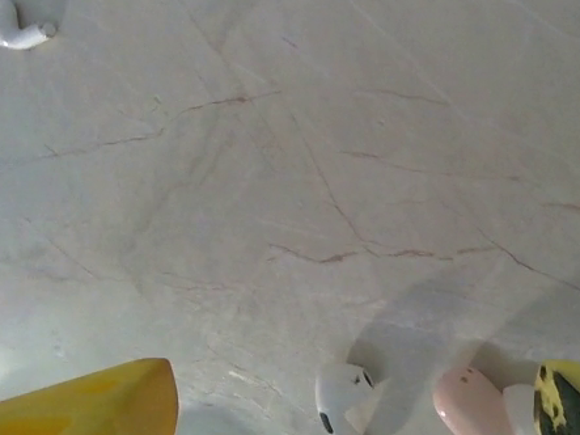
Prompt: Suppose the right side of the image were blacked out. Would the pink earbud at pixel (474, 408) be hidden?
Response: Yes.

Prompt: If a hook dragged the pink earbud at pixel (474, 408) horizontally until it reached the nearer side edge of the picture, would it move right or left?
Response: Right.

